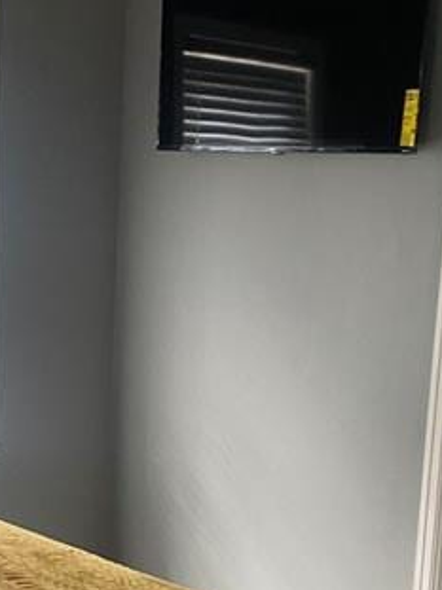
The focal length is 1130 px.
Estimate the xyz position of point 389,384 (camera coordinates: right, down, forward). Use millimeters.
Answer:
(488, 262, 3312)

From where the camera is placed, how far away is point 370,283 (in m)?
3.35

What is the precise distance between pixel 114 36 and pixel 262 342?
118 cm

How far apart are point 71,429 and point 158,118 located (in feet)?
3.61

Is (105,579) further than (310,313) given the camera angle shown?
No

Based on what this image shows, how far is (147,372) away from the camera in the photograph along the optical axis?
393cm

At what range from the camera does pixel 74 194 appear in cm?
384

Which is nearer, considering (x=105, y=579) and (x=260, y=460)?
(x=105, y=579)

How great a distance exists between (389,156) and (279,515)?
1155mm

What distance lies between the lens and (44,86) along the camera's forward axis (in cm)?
371

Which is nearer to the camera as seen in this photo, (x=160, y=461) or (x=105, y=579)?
(x=105, y=579)

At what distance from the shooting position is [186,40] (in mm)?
3694

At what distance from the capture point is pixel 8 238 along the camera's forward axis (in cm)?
365

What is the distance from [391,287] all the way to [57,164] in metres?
1.21

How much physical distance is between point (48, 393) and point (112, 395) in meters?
0.30

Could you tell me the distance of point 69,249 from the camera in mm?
3841

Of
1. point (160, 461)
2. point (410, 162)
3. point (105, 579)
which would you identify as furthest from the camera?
point (160, 461)

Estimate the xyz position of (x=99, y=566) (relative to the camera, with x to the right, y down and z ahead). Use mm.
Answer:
(-254, 569, 2314)

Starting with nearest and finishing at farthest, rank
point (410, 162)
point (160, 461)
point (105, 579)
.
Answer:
point (105, 579) → point (410, 162) → point (160, 461)

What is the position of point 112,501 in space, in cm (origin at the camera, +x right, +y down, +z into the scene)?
(-39, 76, 406)

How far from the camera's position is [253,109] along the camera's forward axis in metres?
3.54

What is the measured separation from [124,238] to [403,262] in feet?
3.66

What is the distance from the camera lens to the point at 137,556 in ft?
13.1
